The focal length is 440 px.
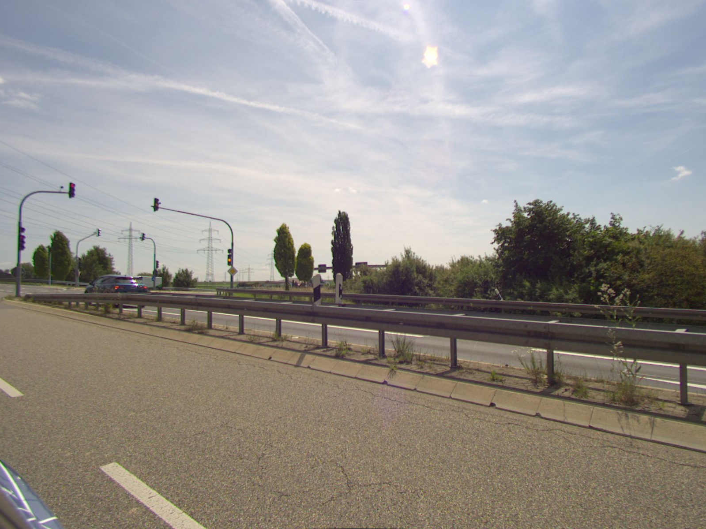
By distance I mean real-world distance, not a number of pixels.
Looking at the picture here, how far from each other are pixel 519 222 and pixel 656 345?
59.5ft

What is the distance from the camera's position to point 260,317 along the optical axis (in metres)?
8.61

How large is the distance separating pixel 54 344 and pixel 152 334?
76.2 inches

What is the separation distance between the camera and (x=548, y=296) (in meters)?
18.6

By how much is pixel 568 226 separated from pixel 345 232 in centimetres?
4122

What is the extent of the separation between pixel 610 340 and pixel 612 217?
18.9 m

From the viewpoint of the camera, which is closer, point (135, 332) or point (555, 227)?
point (135, 332)

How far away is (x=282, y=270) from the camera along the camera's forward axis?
3560cm

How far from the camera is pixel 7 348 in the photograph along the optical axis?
8.84 m

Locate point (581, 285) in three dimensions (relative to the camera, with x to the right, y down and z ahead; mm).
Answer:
(9550, 846, 18187)

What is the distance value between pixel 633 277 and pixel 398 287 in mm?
15675

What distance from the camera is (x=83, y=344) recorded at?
9.32m

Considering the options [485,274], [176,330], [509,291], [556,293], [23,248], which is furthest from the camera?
[23,248]

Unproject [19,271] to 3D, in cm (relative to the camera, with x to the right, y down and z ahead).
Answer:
(-1807, 36, 2423)

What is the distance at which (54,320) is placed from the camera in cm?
1409

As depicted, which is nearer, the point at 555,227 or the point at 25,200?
the point at 555,227

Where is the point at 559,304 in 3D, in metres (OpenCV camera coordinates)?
(7.87, 1.49, 16.61)

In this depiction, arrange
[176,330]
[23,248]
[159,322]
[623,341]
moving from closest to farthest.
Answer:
[623,341], [176,330], [159,322], [23,248]

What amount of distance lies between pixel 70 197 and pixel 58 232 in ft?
205

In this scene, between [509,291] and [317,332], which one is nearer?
[317,332]

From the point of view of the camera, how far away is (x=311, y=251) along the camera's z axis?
2003 inches

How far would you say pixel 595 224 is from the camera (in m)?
21.1

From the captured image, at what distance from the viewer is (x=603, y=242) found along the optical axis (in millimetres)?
19774
